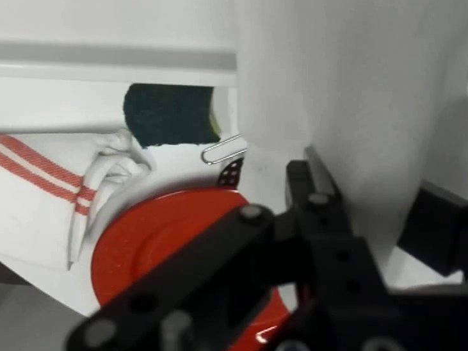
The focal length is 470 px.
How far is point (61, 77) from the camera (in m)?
0.324
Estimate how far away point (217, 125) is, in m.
0.362
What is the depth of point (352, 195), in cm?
13.5
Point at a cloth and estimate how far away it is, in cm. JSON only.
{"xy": [6, 193], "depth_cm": 37.9}
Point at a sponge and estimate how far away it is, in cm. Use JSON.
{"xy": [169, 114], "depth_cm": 35.4}
